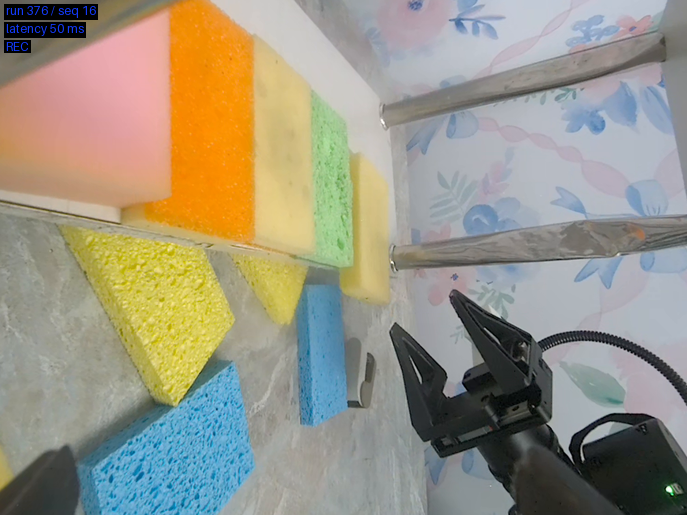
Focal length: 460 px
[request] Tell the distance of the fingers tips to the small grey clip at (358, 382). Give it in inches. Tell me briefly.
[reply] The small grey clip at (358, 382) is 16.4 inches away.
